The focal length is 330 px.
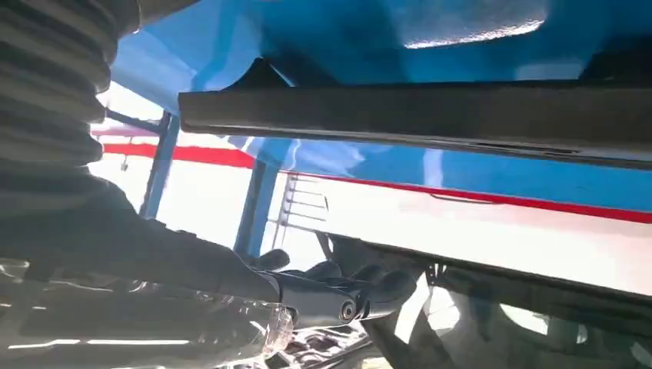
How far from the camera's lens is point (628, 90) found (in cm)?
8.8

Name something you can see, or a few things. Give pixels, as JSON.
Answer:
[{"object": "dark edge-on bar", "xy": [416, 115]}, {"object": "blue shelf", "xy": [461, 30]}]

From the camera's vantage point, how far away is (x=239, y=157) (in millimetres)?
909

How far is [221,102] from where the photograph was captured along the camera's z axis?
7.07 inches

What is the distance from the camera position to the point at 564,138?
0.318 ft

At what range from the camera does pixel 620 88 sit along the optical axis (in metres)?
0.089

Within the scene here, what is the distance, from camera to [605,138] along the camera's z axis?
0.302 ft

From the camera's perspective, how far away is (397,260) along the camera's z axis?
1.127 metres
